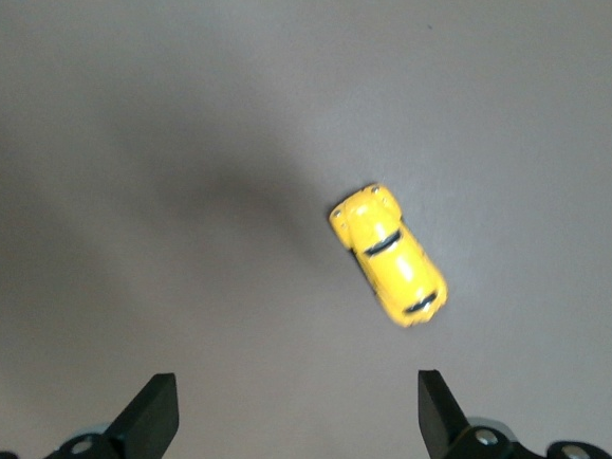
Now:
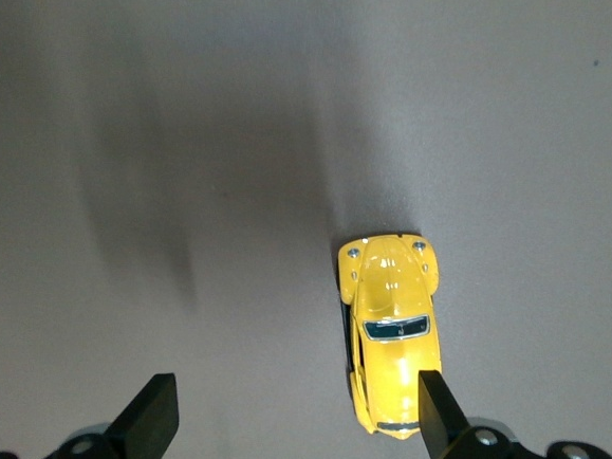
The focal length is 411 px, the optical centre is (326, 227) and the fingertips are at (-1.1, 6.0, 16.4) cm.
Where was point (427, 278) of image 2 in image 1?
[388, 204]
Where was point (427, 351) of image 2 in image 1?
[411, 247]
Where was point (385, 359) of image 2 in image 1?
[385, 264]
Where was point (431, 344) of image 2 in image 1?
[409, 241]
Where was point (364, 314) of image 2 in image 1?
[360, 246]
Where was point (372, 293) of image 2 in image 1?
[359, 230]
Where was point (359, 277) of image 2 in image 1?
[347, 225]
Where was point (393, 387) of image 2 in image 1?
[401, 281]
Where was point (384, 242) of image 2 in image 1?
[354, 198]
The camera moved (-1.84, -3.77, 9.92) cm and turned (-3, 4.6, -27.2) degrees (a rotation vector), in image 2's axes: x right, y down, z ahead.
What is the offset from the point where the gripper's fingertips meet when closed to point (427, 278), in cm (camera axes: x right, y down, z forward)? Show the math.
Same point in image 1: (388, 204)
Lens distortion: small
Corrected for the turn = (388, 204) rotated by (3, -4.6, 27.2) degrees = (365, 207)
Parallax in y = 207 − 278 = -71 px
Pixels from centre = 207 − 227 = -20 px
Depth = (focal length × move down − pixels from centre × move ahead) ÷ parallax = (411 × (-3.77) − (-20) × 9.92) ÷ (-71) = (-1549.47 − (-198.4)) ÷ (-71) = -1351.07 ÷ (-71) = 19.0 cm
Right of the camera = (x − centre x) × depth ÷ focal length = (427 − 326) × 19.0 ÷ 411 = 4.7 cm
Down from the camera = (y − centre y) × depth ÷ focal length = (278 − 227) × 19.0 ÷ 411 = 2.4 cm
From the fingertips = (right, down, depth) − fingertips = (4.7, 2.4, 19.0) − (-1.1, 6.0, 16.4) = (5.8, -3.6, 2.6) cm
Is that point where the fingertips would close? no
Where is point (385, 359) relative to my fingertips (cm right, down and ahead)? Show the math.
Same point in image 1: (385, 264)
Lens distortion: small
Corrected for the turn = (385, 264) rotated by (3, -4.6, 27.2) degrees = (335, 258)
Parallax in y = 258 − 359 = -101 px
Pixels from centre = 258 − 227 = 31 px
Depth = (focal length × move down − pixels from centre × move ahead) ÷ parallax = (411 × (-3.77) − 31 × 9.92) ÷ (-101) = (-1549.47 − 307.52) ÷ (-101) = -1856.99 ÷ (-101) = 18.4 cm
Right of the camera = (x − centre x) × depth ÷ focal length = (385 − 326) × 18.4 ÷ 411 = 2.6 cm
Down from the camera = (y − centre y) × depth ÷ focal length = (359 − 227) × 18.4 ÷ 411 = 5.9 cm
From the fingertips = (right, down, depth) − fingertips = (2.6, 5.9, 18.4) − (-1.1, 6.0, 16.4) = (3.7, -0.1, 2.0) cm
Is that point where the fingertips would close? no
